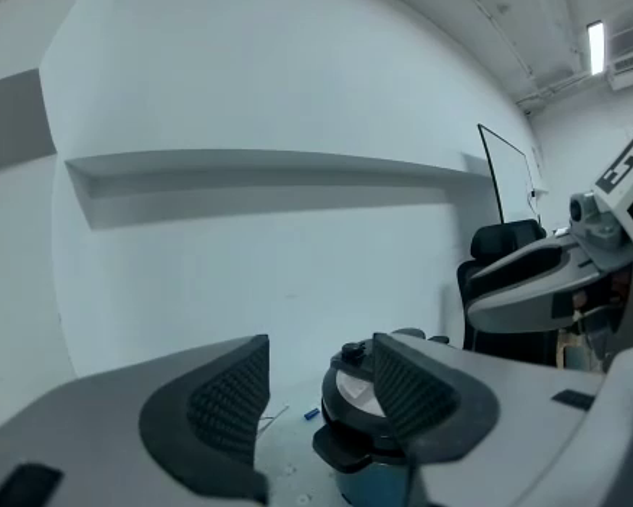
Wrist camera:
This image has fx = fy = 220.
How far off is the surface at (233, 194) from whoever took this picture?
a. 136.5 cm
b. 62.9 cm
b. 62.9 cm
Along the viewing direction, how far away is the surface at (168, 283)?
a. 53.9 cm
b. 27.1 cm
a. 53.9 cm
At what distance from the camera does the surface at (333, 223) appear?
a. 164.8 cm
b. 78.9 cm
b. 78.9 cm
depth from camera for the surface at (342, 333)
a. 30.9 cm
b. 49.1 cm
c. 78.1 cm
c. 78.1 cm
Find the distance between the surface at (273, 262) and the camera.
a. 46.7 cm
b. 68.0 cm
b. 68.0 cm
